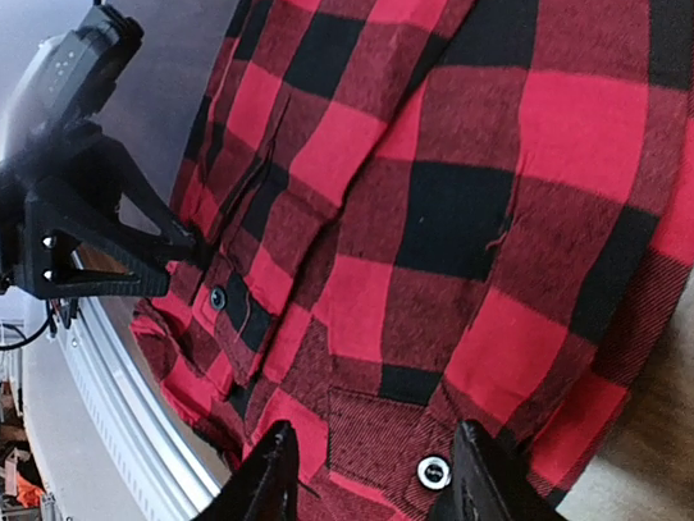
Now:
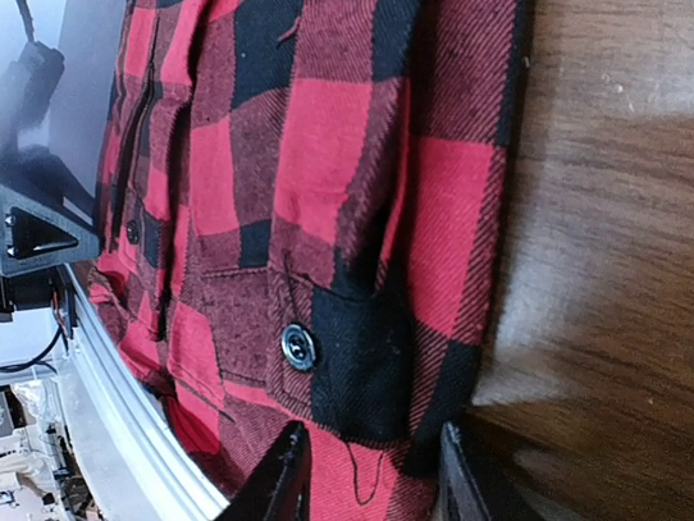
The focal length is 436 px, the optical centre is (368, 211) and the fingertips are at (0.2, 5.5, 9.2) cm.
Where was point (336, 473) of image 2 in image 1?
out of view
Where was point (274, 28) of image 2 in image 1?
[466, 215]
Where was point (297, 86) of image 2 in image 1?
[496, 298]
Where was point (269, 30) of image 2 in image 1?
[459, 213]
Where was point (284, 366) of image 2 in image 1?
[413, 481]
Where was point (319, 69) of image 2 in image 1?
[520, 293]
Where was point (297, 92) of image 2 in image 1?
[495, 303]
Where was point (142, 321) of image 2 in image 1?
[211, 380]
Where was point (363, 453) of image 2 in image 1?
out of view
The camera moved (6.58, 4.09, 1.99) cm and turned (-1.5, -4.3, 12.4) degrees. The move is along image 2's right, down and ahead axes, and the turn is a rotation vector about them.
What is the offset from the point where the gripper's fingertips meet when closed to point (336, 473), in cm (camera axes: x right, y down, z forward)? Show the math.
Same point in image 1: out of view, so can't triangulate
Depth by eye ≈ 10.2 cm
Right of the camera ≈ -0.9 cm
Down from the camera ≈ 7.0 cm
Offset = (right, down, depth) - fingertips = (-0.9, 7.0, 10.2) - (0.2, 5.5, 9.2) = (-1.1, 1.5, 1.0) cm
Between the fingers? no
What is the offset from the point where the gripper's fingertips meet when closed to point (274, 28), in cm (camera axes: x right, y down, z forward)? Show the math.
Same point in image 1: (466, 215)
Lens distortion: large, but it mostly cancels out here
With the camera's turn undone = (466, 215) rotated by (1.5, 4.3, -12.4) degrees = (498, 178)
Disparity in x = 498 - 274 = 224 px
Pixels from centre = 498 - 368 = 130 px
Depth = (focal length * move right - pixels from centre * move ahead) / disparity = (436 * 6.58 - 130 * 1.99) / 224 = (2868.88 - 258.7) / 224 = 2610.18 / 224 = 11.7 cm
Right of the camera ≈ -2.7 cm
Down from the camera ≈ -5.3 cm
Offset = (right, down, depth) - fingertips = (-2.7, -5.3, 11.7) - (0.2, 5.5, 9.2) = (-2.9, -10.8, 2.5) cm
Between the fingers? no
